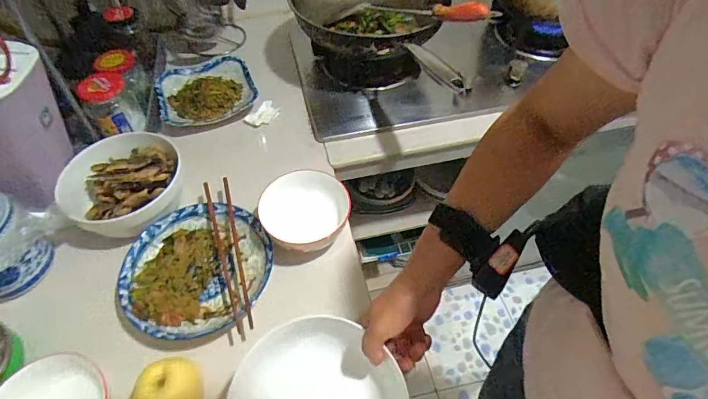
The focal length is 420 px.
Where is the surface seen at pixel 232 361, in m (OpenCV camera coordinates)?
(-0.153, 0.201, 0.519)

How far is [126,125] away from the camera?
2.191 ft

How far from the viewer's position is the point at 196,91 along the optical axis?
0.751 metres

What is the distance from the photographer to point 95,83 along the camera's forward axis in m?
0.632

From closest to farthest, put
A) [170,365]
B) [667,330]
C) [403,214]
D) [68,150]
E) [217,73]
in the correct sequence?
[667,330] < [170,365] < [68,150] < [217,73] < [403,214]

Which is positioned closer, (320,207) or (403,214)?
(320,207)

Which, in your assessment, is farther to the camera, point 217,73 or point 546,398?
point 217,73

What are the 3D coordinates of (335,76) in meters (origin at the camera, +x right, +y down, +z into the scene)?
(-0.039, -0.240, 0.797)

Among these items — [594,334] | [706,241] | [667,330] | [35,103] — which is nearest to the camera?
[706,241]

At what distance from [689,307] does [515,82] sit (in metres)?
0.675

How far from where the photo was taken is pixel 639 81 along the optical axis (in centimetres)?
25.4

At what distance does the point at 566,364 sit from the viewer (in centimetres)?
36.6

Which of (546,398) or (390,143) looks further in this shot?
(390,143)

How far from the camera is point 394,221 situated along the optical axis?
1.018 m

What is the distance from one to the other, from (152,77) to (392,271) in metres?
0.855

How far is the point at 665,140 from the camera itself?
22.4cm

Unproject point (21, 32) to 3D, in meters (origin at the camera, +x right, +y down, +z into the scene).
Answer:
(-0.448, -0.224, 0.527)

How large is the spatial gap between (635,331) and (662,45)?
0.544 feet

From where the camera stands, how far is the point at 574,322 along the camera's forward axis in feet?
1.238

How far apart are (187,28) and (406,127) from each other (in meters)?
0.458

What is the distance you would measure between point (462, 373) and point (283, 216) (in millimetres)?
878

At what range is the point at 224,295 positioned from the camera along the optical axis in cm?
55.5

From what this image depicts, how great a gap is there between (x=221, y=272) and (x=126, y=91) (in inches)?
15.11
